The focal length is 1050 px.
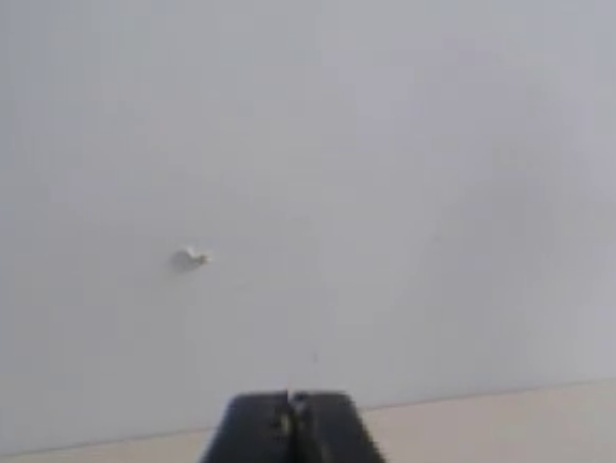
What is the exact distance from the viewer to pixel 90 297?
2.233 feet

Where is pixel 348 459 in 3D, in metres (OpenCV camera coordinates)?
(0.004, 0.021, 0.099)

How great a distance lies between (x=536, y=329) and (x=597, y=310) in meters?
0.052

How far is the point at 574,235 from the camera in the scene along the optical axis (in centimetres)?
78.0

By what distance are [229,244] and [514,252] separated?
215mm

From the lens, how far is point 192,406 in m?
0.726

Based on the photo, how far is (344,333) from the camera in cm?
74.5

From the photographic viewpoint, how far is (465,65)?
2.340 ft

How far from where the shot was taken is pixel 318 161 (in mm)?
702

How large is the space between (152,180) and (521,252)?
0.913 ft

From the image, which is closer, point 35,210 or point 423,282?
point 35,210

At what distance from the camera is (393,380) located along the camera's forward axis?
2.519ft

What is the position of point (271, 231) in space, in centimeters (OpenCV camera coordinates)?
(-2.5, 0.0, 70.6)

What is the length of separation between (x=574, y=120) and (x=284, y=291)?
0.790ft

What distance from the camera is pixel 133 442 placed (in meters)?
0.712

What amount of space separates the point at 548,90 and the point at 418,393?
0.782ft

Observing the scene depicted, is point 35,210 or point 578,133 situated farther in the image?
point 578,133

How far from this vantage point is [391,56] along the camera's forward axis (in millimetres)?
695

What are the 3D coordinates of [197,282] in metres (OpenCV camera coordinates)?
(-0.074, 0.034, 0.701)

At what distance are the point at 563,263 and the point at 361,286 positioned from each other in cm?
15.9
